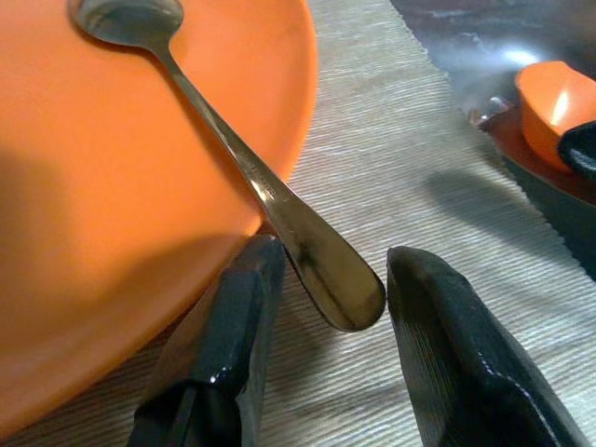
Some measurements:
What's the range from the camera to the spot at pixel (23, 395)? 8.3 centimetres.
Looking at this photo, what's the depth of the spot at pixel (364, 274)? 10.8 centimetres.
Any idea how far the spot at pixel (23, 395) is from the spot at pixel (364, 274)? 8.7 centimetres.
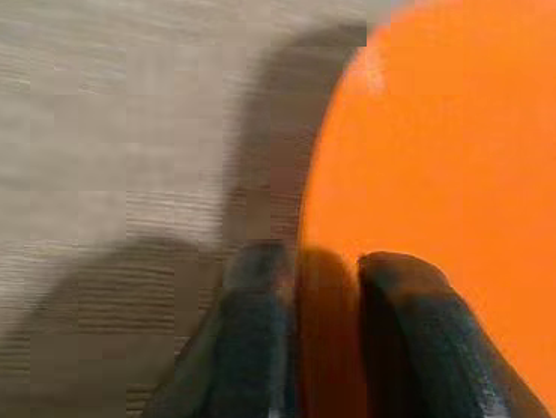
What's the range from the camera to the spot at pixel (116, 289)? 11.2 centimetres.
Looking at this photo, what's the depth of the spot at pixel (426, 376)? 6.6 centimetres.
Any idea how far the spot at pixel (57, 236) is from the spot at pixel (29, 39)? 6.6 centimetres.
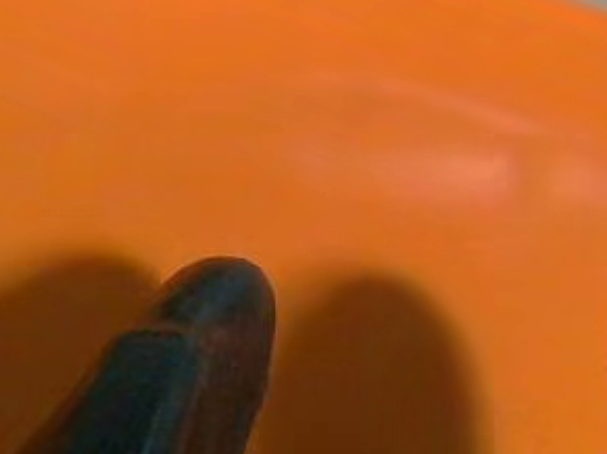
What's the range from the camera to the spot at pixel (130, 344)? 7.6 centimetres.
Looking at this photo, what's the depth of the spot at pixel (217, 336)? 8.0 centimetres.
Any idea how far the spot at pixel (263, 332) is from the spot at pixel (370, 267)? 3.1 centimetres.
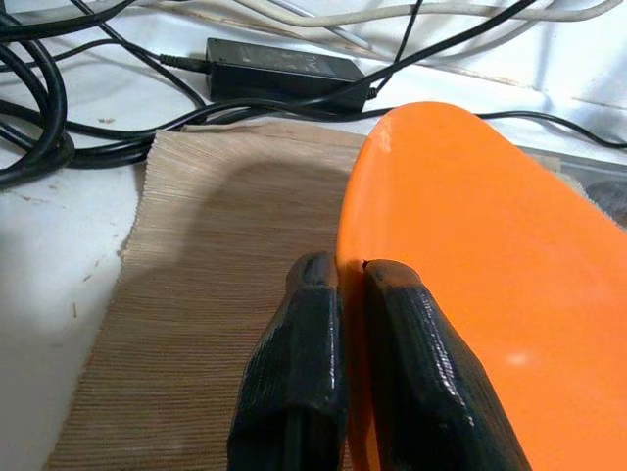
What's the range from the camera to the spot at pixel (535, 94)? 45.6 centimetres.
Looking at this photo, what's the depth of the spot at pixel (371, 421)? 7.5 centimetres.
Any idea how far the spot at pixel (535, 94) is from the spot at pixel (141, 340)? 48.7 centimetres.
